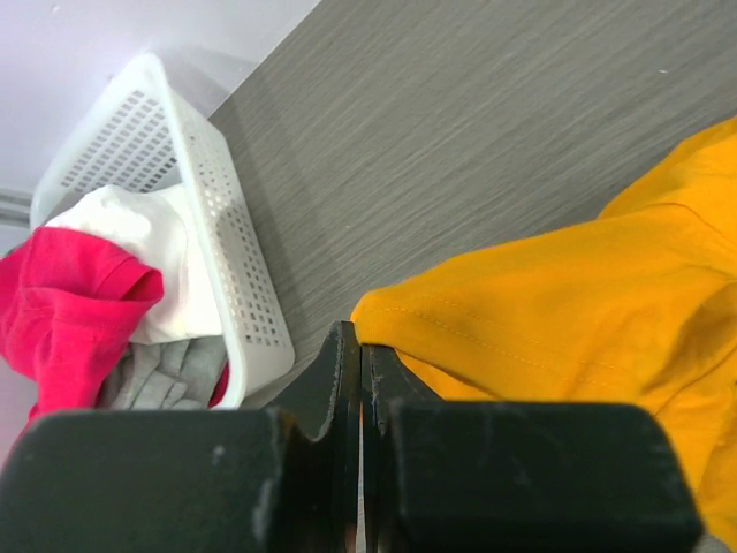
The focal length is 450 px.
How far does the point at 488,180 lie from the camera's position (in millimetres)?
330

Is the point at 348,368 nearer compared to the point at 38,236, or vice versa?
the point at 348,368

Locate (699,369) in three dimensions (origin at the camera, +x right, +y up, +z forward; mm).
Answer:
(171, -47, 231)

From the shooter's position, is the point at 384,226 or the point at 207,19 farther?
the point at 207,19

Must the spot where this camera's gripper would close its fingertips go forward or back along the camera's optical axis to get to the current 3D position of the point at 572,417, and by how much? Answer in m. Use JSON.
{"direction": "back", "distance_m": 0.115}

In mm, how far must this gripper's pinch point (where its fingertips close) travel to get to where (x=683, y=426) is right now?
196

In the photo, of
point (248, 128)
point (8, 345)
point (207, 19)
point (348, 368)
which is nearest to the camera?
point (348, 368)

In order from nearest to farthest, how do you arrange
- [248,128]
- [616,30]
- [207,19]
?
[616,30], [207,19], [248,128]

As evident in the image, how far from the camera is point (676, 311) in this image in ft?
0.76

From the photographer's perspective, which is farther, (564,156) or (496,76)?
(496,76)

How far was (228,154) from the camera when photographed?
475 millimetres

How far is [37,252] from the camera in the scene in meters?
0.38

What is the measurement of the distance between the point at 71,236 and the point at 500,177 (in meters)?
0.34

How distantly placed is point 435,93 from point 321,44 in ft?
0.48

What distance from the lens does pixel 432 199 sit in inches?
13.91

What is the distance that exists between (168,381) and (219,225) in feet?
0.44

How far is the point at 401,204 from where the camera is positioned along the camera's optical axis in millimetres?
369

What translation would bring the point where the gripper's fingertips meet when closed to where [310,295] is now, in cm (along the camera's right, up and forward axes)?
(-5.0, 0.3, 26.3)

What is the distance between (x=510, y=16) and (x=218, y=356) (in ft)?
1.19

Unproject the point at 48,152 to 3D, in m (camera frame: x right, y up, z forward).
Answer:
(-0.348, 0.137, 0.485)

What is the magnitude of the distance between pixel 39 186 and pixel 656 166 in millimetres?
598

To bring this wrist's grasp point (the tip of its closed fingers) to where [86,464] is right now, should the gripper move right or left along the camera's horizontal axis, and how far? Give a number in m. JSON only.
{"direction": "left", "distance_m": 0.017}

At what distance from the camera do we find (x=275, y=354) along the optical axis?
0.37 metres

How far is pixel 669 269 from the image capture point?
230mm

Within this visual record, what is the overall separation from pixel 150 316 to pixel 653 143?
0.38m

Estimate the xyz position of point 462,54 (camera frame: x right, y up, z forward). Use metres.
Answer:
(0.073, 0.176, 0.352)

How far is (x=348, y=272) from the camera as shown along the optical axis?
0.39 metres
